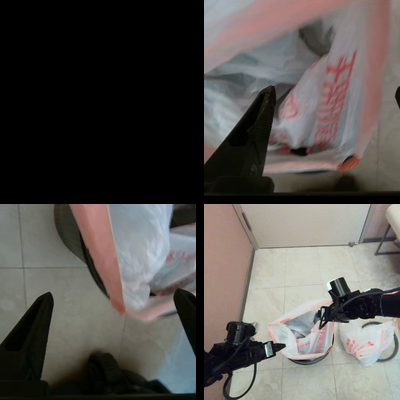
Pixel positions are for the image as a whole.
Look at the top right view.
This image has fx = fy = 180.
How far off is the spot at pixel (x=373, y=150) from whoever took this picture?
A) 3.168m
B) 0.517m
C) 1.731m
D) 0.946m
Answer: B)
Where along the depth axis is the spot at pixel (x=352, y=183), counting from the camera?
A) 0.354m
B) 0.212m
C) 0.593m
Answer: C)
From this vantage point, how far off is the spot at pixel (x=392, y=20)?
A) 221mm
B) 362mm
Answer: B)
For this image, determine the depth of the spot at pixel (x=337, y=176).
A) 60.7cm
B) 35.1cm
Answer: A)
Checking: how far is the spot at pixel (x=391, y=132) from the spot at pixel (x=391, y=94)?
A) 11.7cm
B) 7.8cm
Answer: A)
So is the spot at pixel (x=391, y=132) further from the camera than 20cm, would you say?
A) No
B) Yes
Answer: B)
